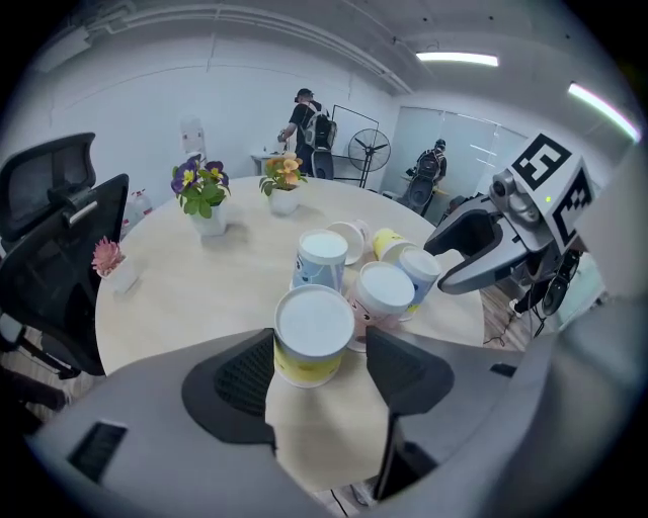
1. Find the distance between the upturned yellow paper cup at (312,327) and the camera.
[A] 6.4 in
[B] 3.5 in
[B] 3.5 in
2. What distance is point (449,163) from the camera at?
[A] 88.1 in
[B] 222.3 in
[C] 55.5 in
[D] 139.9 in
[A] 88.1 in
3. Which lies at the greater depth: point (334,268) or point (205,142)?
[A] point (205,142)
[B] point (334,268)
[A] point (205,142)
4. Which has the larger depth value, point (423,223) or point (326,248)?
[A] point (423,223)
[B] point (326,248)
[A] point (423,223)
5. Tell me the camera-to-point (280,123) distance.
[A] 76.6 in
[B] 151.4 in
[A] 76.6 in
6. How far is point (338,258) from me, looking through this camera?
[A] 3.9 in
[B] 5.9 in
[B] 5.9 in
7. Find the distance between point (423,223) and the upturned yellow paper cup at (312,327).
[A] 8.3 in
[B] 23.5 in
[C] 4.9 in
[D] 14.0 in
[B] 23.5 in
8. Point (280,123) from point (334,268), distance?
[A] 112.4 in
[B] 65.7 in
[A] 112.4 in
